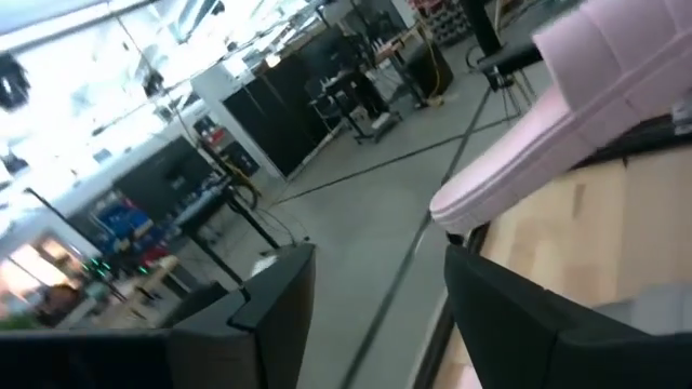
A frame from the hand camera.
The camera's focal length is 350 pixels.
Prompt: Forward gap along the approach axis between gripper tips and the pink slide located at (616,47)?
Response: Approx. 8.2 centimetres.

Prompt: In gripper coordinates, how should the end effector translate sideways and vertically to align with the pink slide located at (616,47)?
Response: Right: 11.6 centimetres, up: 6.7 centimetres.

